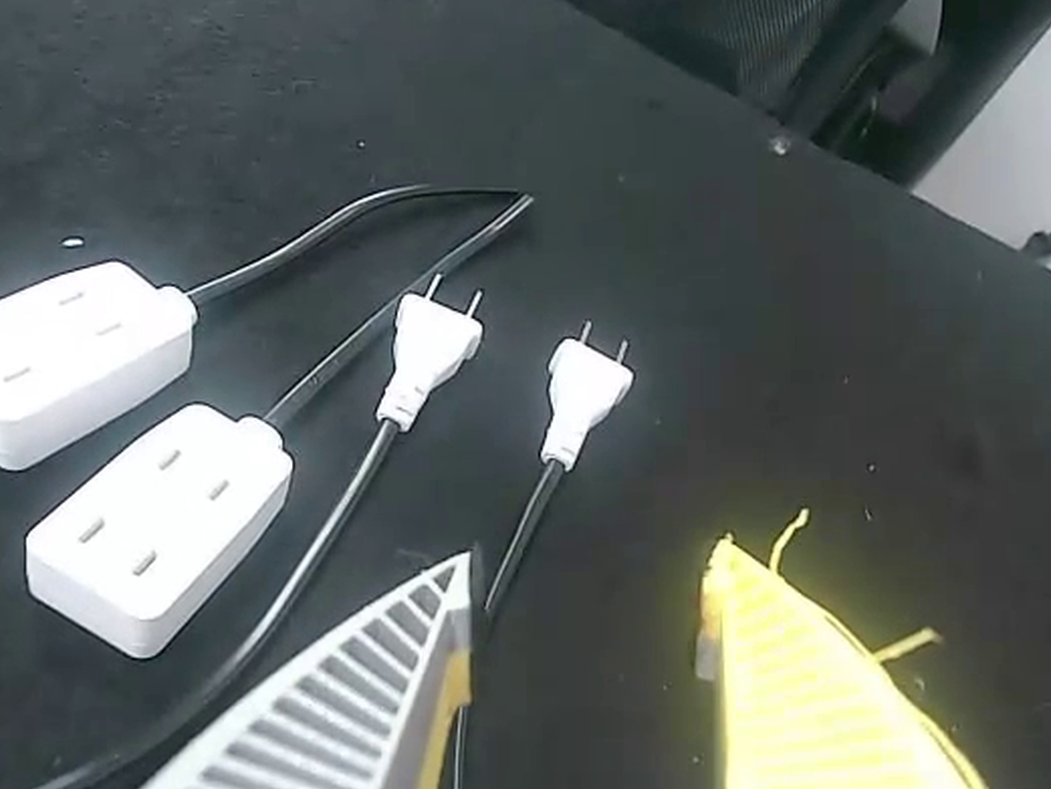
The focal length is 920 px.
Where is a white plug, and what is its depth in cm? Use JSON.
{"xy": [588, 380], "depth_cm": 25.9}
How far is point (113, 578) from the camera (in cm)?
17.1
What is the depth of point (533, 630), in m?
0.22
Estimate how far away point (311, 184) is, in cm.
27.7
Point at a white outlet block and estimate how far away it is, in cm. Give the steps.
Location: (144, 541)
Edge pixels: (69, 616), (263, 422)
Apparent span = √((263 - 69)² + (616 - 422)²) = 274 px
True span ≈ 5.6 cm
Depth = focal length · true span / apparent span = 920 · 5.6 / 274 = 18.8 cm
